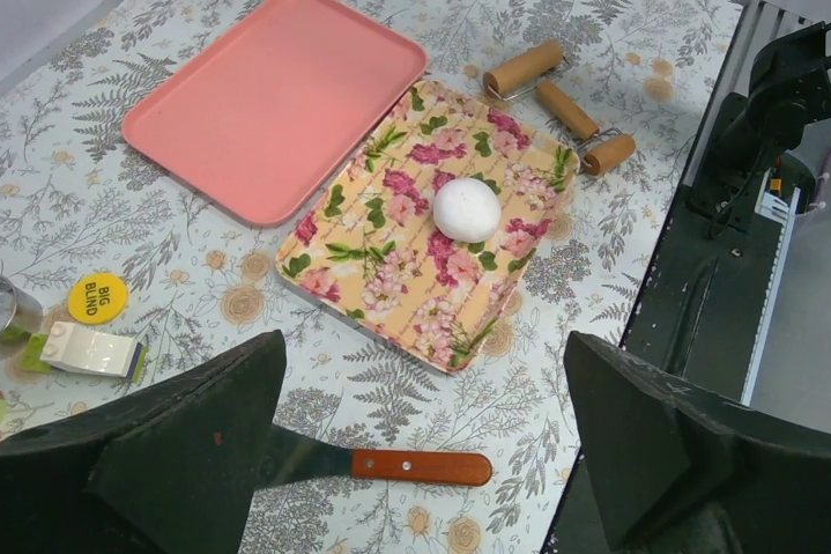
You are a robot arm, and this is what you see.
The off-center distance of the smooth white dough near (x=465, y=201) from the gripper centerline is 0.033 meters right.
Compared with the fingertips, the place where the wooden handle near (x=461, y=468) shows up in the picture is lower.
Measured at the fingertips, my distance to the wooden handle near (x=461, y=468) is 0.292 meters.
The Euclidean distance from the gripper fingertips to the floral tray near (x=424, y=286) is 0.337 meters.
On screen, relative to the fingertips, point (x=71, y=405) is lower.
